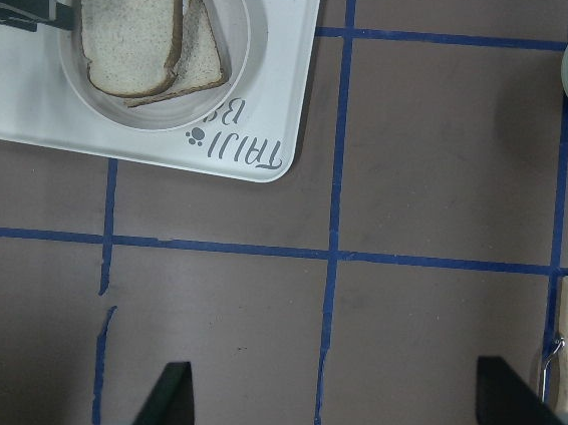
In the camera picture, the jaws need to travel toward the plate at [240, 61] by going up.
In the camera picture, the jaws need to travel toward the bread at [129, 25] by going up.
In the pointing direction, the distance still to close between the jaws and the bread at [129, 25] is 31.9 centimeters.
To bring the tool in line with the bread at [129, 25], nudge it left.
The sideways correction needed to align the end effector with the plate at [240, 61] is 7.4 centimeters left.
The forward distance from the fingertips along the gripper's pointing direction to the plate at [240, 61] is 35.8 centimeters.
